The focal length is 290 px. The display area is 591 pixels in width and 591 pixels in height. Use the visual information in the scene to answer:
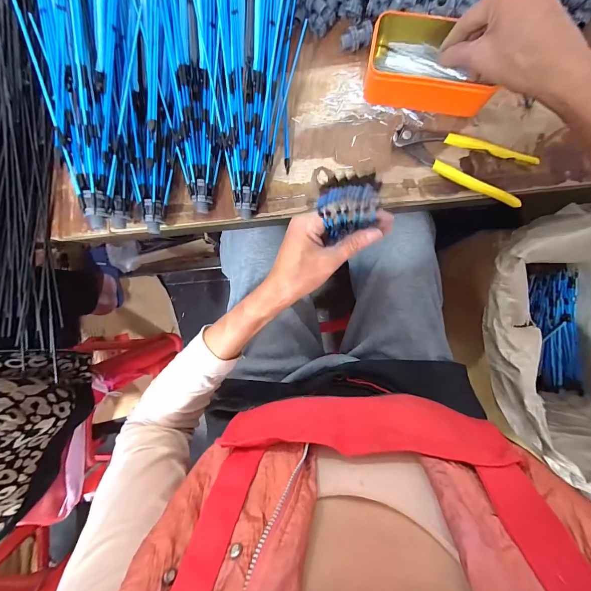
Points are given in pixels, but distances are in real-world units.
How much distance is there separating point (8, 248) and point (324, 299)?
811 mm

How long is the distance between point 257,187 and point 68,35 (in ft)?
0.749

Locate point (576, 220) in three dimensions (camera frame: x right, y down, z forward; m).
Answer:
(0.372, -0.100, 0.360)

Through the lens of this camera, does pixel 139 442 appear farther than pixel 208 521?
Yes

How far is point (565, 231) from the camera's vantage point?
0.360m

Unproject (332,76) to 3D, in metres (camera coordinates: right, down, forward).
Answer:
(0.048, -0.278, 0.349)

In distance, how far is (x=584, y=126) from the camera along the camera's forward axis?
0.215 meters

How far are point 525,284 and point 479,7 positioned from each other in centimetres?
30.9

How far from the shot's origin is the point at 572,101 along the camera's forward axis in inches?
8.42

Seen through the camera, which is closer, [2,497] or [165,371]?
[165,371]

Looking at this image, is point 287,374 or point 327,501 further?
point 287,374

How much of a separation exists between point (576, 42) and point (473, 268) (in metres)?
0.353

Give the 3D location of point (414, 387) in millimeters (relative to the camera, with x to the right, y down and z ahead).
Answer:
(189, 143, 457)

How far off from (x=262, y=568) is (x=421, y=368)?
0.367m

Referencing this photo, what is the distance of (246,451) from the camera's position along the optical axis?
247 millimetres

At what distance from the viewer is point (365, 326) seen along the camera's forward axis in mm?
480

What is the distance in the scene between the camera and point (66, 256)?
112.3 centimetres

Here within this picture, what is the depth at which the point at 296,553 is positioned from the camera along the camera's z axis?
169 mm

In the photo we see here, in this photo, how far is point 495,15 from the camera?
0.229 m

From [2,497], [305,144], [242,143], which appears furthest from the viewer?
[2,497]

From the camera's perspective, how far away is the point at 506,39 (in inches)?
9.02

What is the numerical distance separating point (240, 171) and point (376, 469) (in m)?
0.319

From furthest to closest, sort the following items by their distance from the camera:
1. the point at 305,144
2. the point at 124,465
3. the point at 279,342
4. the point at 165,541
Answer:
the point at 279,342 → the point at 305,144 → the point at 124,465 → the point at 165,541
